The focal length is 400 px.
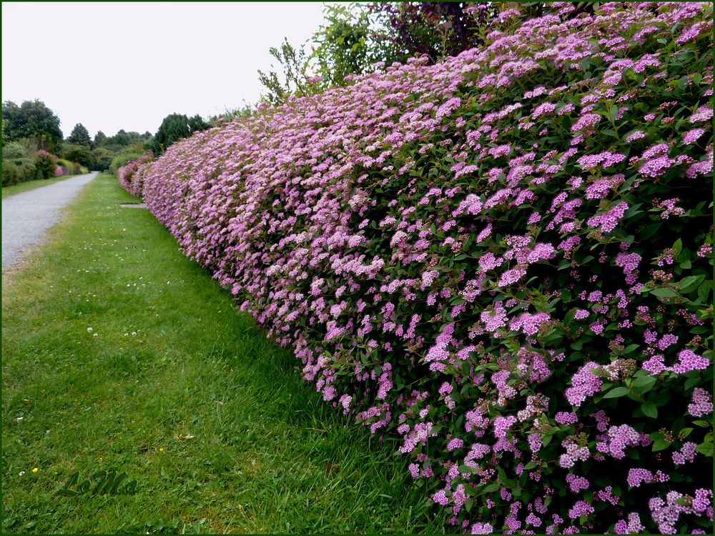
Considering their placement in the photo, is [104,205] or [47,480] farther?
[104,205]

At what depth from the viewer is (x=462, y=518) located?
74.8 inches

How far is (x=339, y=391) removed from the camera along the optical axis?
2.82 metres

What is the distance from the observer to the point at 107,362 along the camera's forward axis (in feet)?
11.7

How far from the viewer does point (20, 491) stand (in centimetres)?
232

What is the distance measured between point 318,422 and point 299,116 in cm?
326

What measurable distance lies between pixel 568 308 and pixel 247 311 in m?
3.38

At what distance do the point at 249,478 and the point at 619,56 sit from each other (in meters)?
3.16

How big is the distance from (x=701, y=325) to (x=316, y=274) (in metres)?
2.22

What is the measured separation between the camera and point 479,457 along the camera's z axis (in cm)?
175

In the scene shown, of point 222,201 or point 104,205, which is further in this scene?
point 104,205

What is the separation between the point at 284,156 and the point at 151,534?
3.01 m

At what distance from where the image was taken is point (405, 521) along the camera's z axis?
2100 mm

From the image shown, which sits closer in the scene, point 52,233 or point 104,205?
point 52,233

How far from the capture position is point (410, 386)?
2318mm

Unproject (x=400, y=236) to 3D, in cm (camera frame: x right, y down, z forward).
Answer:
(25, -18, 233)

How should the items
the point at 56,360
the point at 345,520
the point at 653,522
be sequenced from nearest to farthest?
the point at 653,522
the point at 345,520
the point at 56,360

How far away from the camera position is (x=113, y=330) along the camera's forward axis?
420 cm

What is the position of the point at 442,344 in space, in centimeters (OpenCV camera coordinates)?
(41, 38, 197)

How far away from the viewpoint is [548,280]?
179 cm

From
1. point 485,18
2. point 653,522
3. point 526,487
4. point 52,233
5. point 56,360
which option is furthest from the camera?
point 52,233

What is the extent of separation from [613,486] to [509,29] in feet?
9.63

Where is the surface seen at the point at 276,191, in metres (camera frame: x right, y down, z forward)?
(-0.77, -0.73, 3.81)
